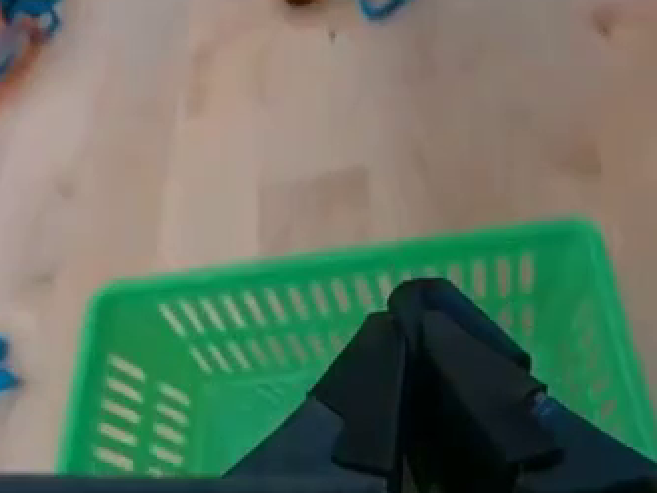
The real-world distance between the green basket seen at [310, 295] and point [439, 271] is approximately 4.0 centimetres.
Looking through the camera, point [213, 380] is about 23.2 centimetres away.
From where the picture was taken, the green basket seen at [310, 295] is about 19.7 centimetres away.
The range from the camera to point [439, 271] is 18.6 centimetres.
The camera sees point [64, 396] at a depth of 25.0 centimetres.
Point [64, 396] lies at a distance from point [447, 332] of about 20.0 centimetres.
The depth of point [526, 275] is 18.8 centimetres.
The camera's distance to point [401, 42] comes out to 31.2 centimetres.
